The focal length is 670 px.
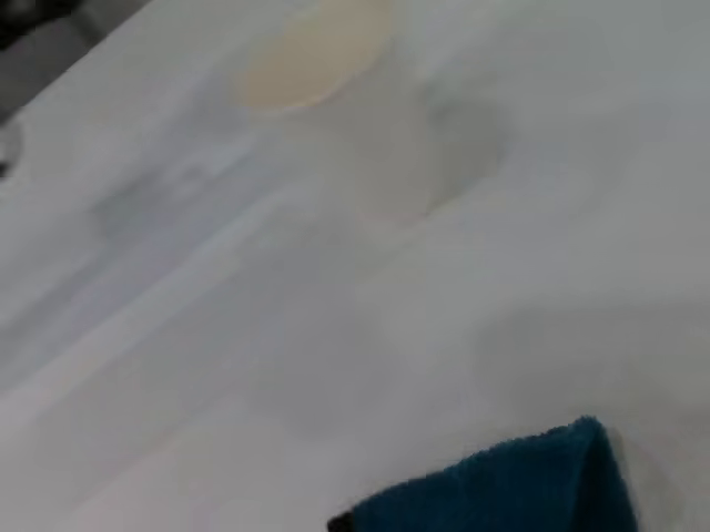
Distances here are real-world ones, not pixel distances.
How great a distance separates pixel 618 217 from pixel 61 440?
280mm

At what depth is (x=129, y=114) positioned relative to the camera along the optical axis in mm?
531

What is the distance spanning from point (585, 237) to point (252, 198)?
0.19 meters

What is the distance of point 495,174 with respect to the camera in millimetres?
320

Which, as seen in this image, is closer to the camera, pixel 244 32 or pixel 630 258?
pixel 630 258

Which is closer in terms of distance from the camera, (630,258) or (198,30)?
(630,258)

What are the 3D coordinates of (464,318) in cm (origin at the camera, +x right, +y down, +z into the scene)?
(4.2, 2.1, 27.4)

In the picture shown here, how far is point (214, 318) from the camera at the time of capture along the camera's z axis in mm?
341

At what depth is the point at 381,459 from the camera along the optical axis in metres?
0.25

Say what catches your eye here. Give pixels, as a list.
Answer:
- rag (521, 488)

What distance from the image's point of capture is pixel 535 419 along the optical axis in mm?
237

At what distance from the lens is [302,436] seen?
274 mm

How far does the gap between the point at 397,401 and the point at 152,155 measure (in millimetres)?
297

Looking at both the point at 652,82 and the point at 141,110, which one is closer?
the point at 652,82

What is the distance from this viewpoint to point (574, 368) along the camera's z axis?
24.2cm

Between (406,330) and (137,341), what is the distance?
0.511 feet

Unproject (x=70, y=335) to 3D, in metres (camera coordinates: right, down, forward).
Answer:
(-0.166, 0.038, 0.385)

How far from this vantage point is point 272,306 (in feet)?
1.07
